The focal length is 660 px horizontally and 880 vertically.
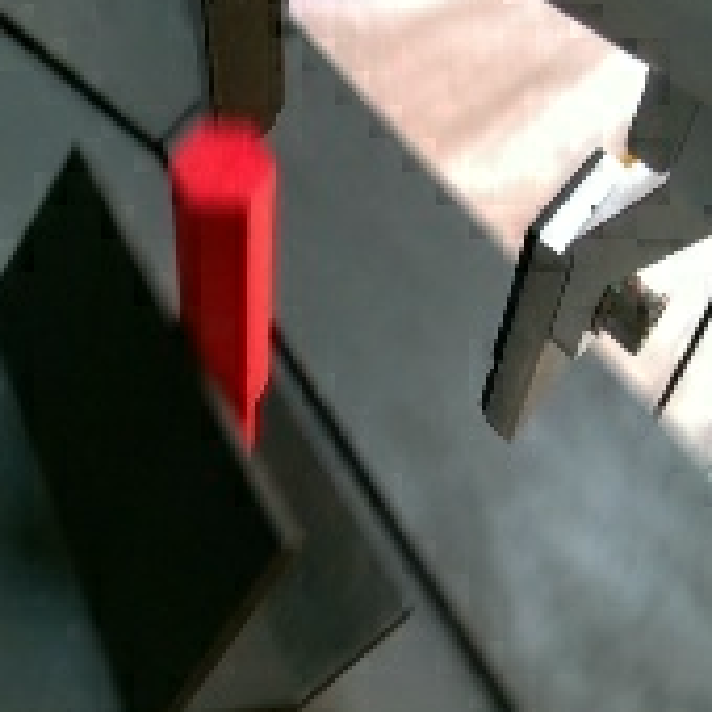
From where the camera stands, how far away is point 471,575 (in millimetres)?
358

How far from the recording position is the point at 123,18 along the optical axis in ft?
1.61

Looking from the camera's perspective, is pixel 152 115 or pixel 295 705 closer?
pixel 295 705

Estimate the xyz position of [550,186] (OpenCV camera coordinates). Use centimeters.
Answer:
(17.3, -11.3, 59.6)

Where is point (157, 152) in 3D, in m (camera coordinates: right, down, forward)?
(-0.164, -0.126, 0.535)

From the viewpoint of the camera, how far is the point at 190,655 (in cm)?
13.3

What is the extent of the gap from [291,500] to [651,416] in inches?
12.38

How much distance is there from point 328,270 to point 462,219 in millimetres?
123

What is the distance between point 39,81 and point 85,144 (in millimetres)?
46

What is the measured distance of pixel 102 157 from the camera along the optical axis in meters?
0.41

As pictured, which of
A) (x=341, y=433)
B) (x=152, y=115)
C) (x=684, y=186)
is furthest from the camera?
(x=152, y=115)

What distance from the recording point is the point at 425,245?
1.659 feet

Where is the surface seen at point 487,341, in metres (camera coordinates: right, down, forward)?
(0.090, -0.007, 0.457)

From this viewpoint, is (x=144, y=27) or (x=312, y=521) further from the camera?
(x=144, y=27)

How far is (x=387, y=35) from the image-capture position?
65.9cm

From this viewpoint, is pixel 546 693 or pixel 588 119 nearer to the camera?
pixel 546 693

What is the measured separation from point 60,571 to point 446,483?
268 millimetres

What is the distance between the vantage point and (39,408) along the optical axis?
0.17 meters

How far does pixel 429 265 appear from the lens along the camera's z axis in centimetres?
49.3

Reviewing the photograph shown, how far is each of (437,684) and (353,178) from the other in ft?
1.10

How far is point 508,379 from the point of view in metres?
0.12

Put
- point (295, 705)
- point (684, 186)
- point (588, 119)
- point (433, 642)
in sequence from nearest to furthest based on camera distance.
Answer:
point (684, 186) → point (295, 705) → point (433, 642) → point (588, 119)

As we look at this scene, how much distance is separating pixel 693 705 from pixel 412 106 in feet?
1.49
